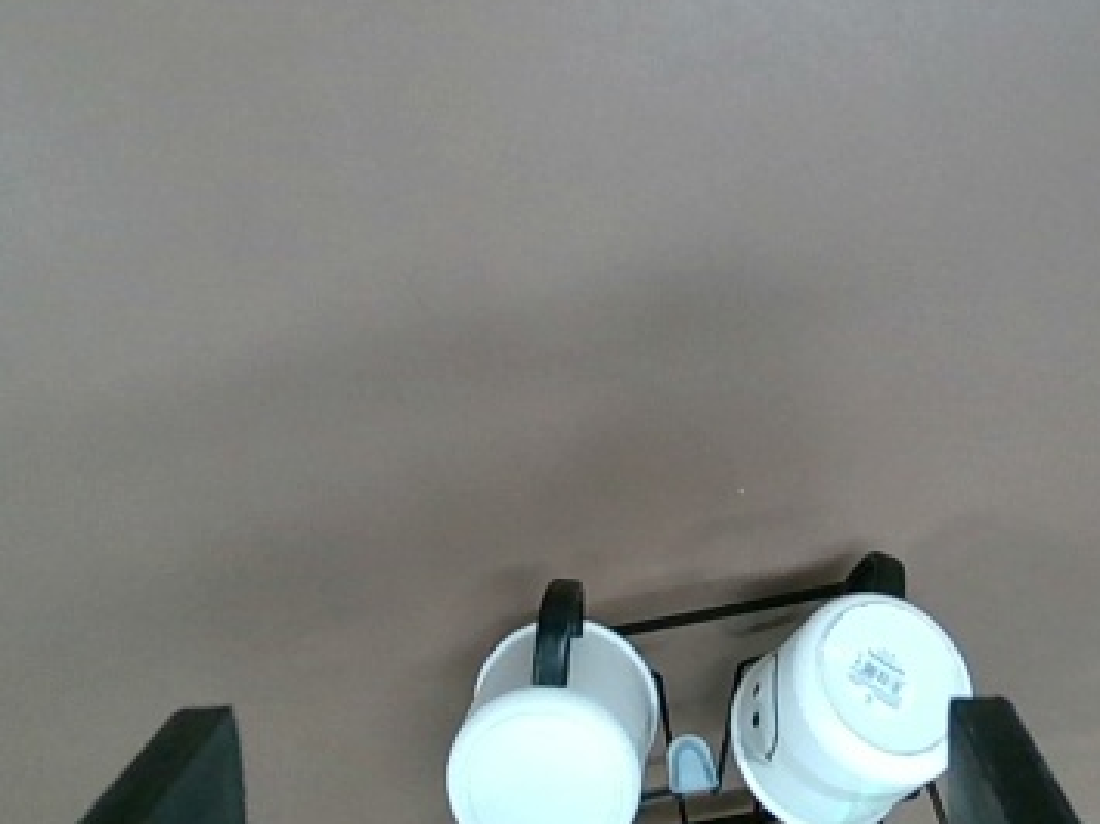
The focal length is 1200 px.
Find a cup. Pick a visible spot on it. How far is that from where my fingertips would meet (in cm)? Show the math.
Where the fingertips would meet: at (598, 723), depth ≈ 16.4 cm
Cup: at (838, 717), depth ≈ 51.8 cm
Forward = object depth - fingertip depth = 51.8 - 16.4 = 35.4 cm
Right of the fingertips ≈ 8.0 cm
Down from the fingertips ≈ 12.7 cm
Straight-line distance = √(forward² + right² + down²) = √(35.4² + 8.0² + 12.7²) = 38.5 cm
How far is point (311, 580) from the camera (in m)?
0.664
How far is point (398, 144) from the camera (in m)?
0.630
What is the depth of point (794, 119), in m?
0.623
